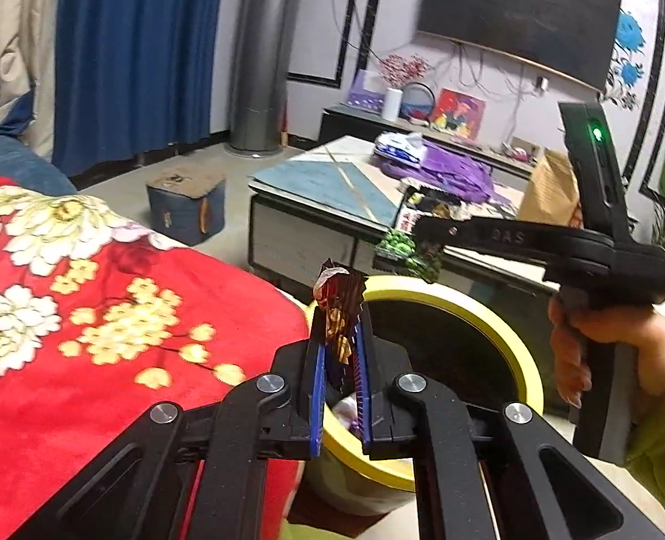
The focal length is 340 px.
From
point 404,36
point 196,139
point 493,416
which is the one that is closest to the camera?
point 493,416

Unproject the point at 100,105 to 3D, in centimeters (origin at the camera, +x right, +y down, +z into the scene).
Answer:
(-123.0, -82.4, 133.4)

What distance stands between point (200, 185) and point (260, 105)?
46.30 inches

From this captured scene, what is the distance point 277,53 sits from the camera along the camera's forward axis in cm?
191.7

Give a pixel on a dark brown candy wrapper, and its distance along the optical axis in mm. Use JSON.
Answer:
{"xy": [337, 312], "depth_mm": 105}

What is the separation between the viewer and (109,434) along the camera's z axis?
0.142 m

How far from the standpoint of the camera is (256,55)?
6.179 feet

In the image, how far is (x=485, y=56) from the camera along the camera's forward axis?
1630mm

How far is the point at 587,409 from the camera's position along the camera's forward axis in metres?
0.147

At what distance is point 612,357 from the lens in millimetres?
141

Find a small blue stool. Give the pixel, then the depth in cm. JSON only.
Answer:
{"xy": [185, 203], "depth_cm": 117.3}

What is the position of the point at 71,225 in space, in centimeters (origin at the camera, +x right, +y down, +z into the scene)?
(-27.1, -3.8, 27.7)

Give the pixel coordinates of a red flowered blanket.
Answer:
(32, 300)

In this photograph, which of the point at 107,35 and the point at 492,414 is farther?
the point at 107,35

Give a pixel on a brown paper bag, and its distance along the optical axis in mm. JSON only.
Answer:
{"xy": [554, 190], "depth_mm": 707}

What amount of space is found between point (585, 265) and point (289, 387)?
13.7 centimetres

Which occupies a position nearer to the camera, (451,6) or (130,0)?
(130,0)

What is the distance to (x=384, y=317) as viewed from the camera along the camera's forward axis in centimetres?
44.0

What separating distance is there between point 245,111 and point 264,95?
0.174m

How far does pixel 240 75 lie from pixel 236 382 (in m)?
2.342

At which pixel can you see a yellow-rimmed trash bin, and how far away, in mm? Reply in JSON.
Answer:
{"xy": [513, 344], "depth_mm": 364}

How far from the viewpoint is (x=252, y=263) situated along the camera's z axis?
99.5cm
